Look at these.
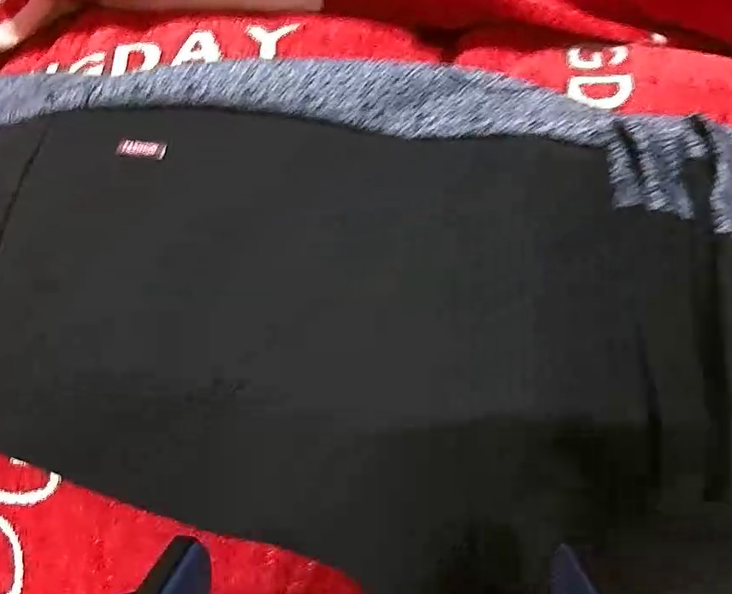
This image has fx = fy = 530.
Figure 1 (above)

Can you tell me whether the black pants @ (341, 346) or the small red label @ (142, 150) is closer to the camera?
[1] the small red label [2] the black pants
2
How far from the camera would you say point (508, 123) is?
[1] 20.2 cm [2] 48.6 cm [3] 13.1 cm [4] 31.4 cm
1
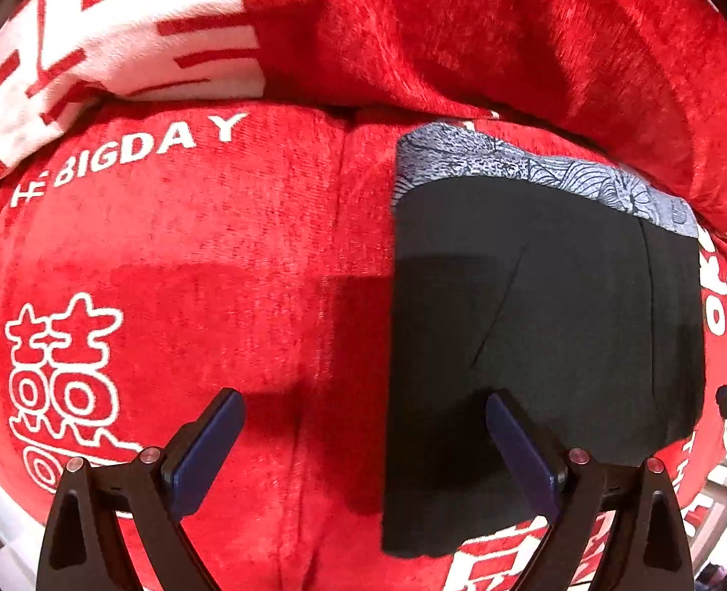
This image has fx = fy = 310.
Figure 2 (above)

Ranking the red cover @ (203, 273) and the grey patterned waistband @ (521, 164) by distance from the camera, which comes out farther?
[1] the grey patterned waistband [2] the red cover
2
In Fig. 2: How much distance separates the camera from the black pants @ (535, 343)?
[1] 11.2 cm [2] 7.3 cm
1
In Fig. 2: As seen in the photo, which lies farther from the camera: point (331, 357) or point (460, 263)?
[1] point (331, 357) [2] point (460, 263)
1
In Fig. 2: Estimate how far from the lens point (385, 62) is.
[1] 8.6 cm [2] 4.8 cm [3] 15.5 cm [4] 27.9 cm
3
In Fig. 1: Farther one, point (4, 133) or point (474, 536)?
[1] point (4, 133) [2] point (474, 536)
1
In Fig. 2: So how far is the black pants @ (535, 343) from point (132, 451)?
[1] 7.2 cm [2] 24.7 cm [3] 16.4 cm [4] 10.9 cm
2
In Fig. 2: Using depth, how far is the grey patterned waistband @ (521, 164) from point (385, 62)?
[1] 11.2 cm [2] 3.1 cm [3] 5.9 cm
1
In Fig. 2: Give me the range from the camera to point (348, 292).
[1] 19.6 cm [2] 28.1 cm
1
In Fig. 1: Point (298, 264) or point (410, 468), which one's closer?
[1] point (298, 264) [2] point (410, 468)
2
